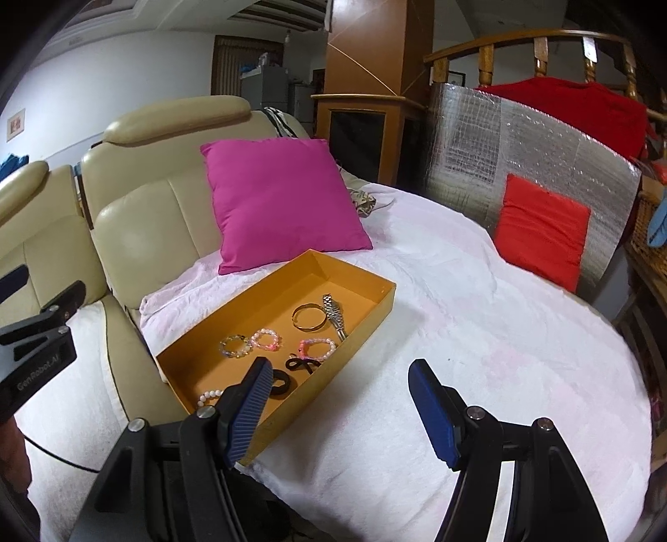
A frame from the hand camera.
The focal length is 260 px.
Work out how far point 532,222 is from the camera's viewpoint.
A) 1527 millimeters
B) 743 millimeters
B
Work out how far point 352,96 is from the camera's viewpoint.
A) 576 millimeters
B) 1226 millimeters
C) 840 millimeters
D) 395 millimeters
C
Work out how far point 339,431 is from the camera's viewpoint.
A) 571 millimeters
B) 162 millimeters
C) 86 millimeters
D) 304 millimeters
D
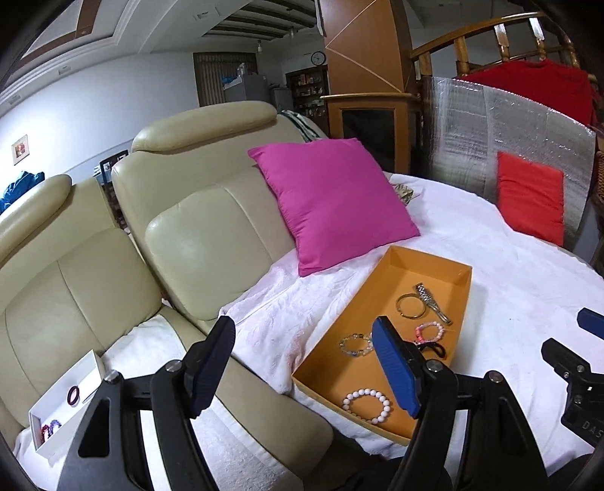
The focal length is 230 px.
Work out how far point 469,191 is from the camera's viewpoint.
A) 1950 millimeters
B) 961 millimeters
B
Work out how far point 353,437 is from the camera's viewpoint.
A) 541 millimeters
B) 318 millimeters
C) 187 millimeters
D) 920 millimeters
B
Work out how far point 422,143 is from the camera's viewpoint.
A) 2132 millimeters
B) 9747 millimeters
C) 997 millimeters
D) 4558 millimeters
C
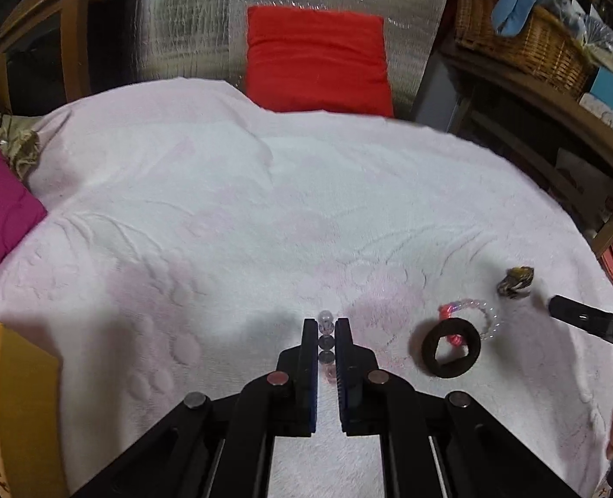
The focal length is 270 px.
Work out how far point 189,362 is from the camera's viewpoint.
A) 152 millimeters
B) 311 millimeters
A
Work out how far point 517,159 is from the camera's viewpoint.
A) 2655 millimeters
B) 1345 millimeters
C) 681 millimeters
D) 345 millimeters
C
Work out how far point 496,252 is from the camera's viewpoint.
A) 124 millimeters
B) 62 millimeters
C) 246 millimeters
C
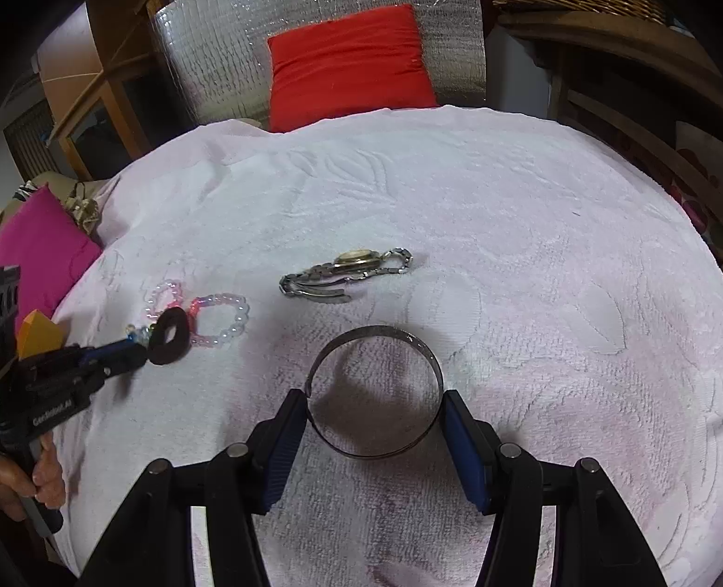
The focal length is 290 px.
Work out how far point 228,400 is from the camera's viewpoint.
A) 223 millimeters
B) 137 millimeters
B
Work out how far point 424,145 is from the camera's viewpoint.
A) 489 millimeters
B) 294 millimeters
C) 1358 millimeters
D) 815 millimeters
B
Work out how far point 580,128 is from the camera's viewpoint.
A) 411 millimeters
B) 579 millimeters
B
